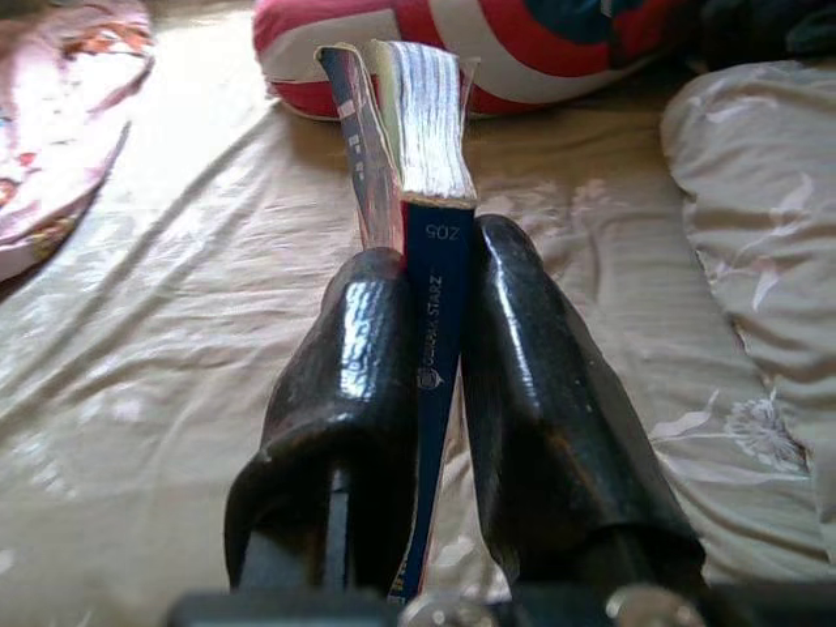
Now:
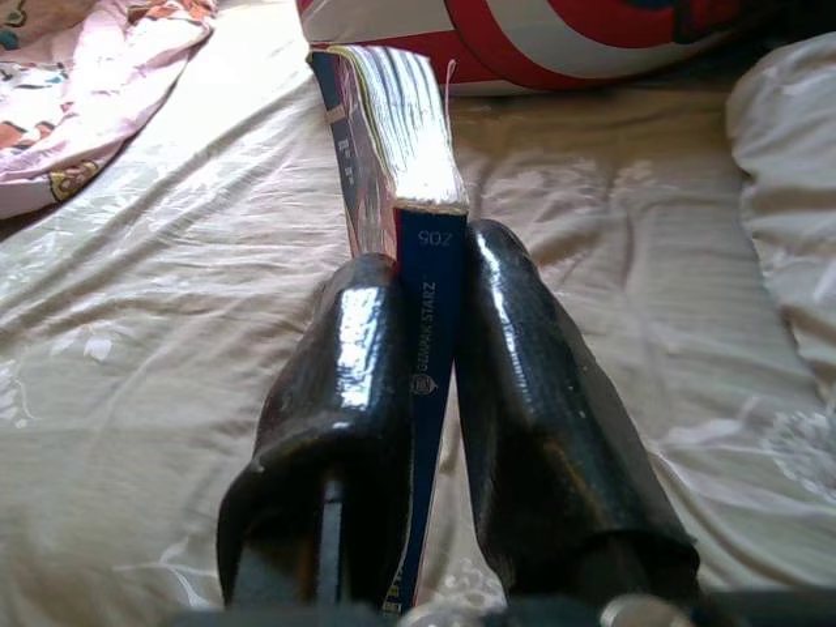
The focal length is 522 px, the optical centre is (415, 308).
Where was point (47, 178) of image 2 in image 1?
[28, 240]
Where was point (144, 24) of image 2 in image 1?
[83, 59]
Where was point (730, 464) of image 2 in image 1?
[704, 448]
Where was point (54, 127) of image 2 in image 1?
[18, 184]
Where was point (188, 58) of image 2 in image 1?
[133, 93]
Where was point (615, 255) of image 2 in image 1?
[585, 272]
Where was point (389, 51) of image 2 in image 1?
moved
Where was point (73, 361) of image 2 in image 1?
[106, 426]
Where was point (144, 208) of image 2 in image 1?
[134, 262]
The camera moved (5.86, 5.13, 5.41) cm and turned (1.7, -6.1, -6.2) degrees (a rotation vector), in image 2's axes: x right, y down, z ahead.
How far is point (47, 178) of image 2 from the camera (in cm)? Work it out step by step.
Same point in image 1: (28, 240)
Lens distortion: small
Without the rotation = (28, 240) rotated by (-1.7, 6.1, 6.2) degrees = (117, 224)
Parallax in x = 117 - 47 = 70 px
Pixels from centre = 117 - 415 = -298 px
Depth = (focal length × move right - pixels from centre × move ahead) / parallax = (522 × 5.86 - (-298) × 5.41) / 70 = (3058.92 - (-1612.18)) / 70 = 4671.1 / 70 = 66.7 cm
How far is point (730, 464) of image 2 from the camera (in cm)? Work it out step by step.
Same point in image 1: (704, 448)
Lens distortion: small
Without the rotation = (704, 448) rotated by (-1.7, 6.1, 6.2) degrees = (765, 511)
Parallax in y = 511 - 464 = 47 px
Pixels from centre = 511 - 308 = 203 px
Depth = (focal length × move down - pixels from centre × move ahead) / parallax = (522 × 5.13 - 203 × 5.41) / 47 = (2677.86 - 1098.23) / 47 = 1579.63 / 47 = 33.6 cm
